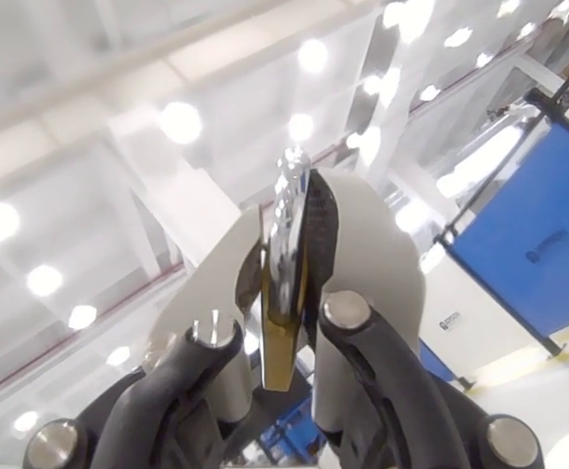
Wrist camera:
> How much further from the camera does pixel <293, 18> appear to be than pixel <557, 131>?
The distance from the camera to pixel <293, 18> exceeds that to pixel <557, 131> by 0.81 m.
> Pixel <447, 56> — depth?
Measured from the camera, pixel <447, 56> is 4.82 m away.
> How far is pixel <271, 98> from me, looking through this camera?
The camera sees pixel <271, 98> at a depth of 3.85 m.
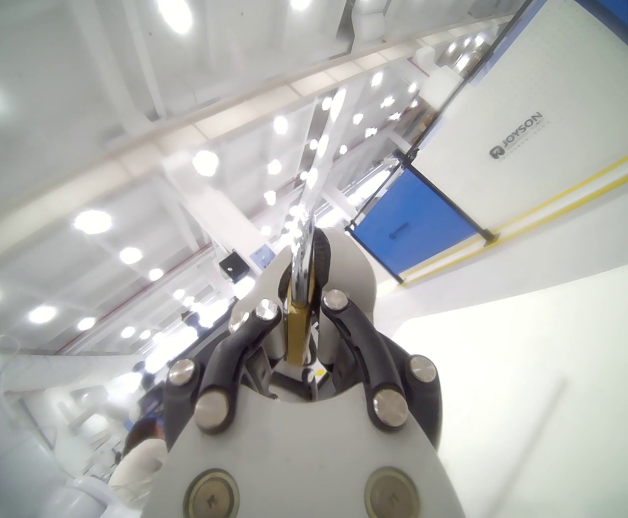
> How much further from the camera does pixel <286, 141> appear to be than pixel <109, 165>?
The distance from the camera to pixel <286, 141> exceeds that to pixel <109, 165> by 1.72 m.
> Pixel <353, 25> — depth?
Measured from the camera, pixel <353, 25> is 3.45 m away.
> How far is pixel <538, 419> from me, looking through this camera?
The camera sees pixel <538, 419> at a depth of 0.22 m.
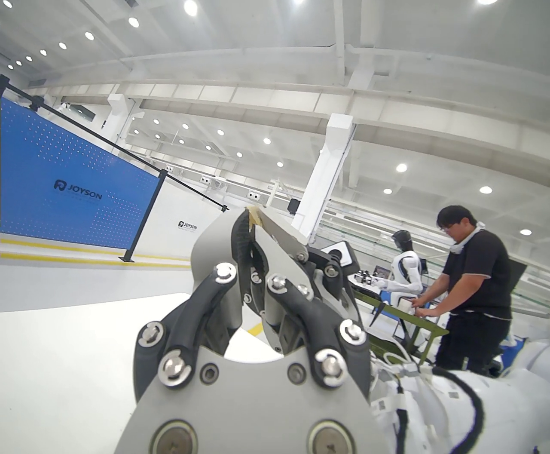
> How much further from the camera does pixel <179, 163> appear to be than pixel <310, 127>?
The distance from the camera to pixel <179, 163> exceeds that to pixel <310, 127> by 2.42 m.
> Pixel <204, 418> — depth?
Measured from the camera, pixel <204, 418> is 0.06 m away.
> How far is pixel <404, 118> from me, looking through this camera?
The camera sees pixel <404, 118> at a depth of 3.68 m.
